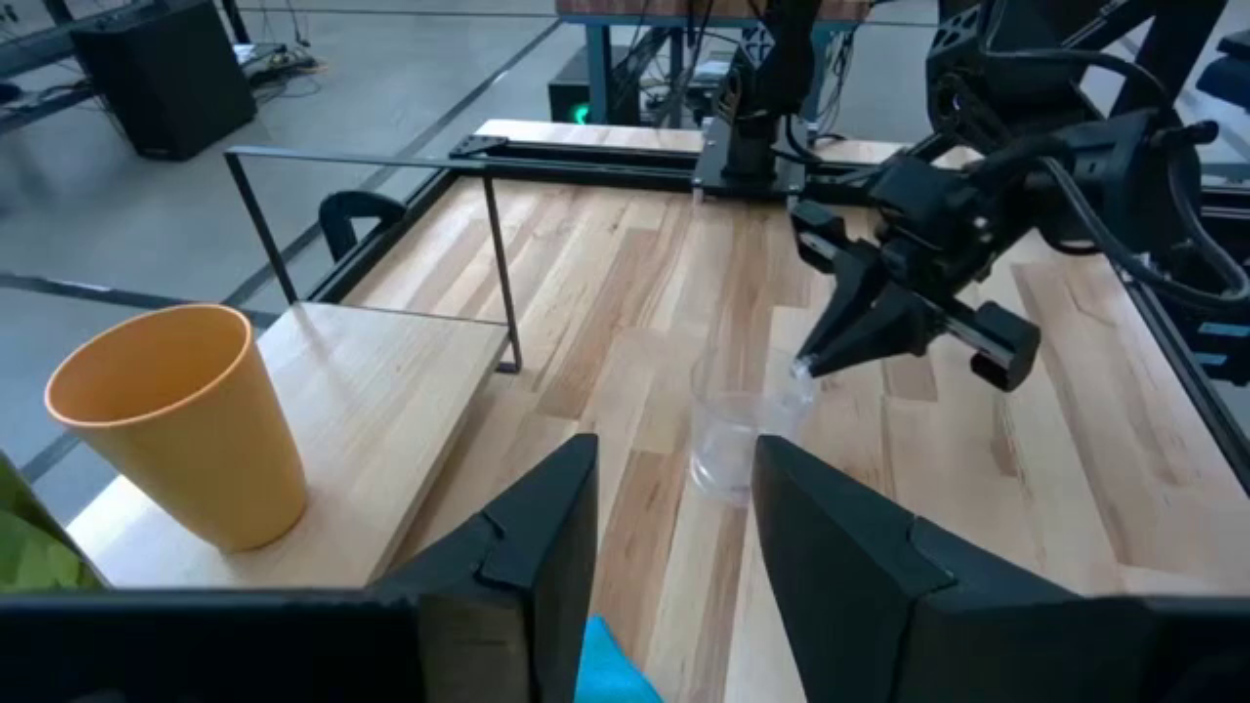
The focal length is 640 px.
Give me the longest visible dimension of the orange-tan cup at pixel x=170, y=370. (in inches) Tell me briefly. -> Looks like 5.2 in.
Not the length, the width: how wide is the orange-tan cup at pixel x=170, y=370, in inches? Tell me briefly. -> 3.2 in
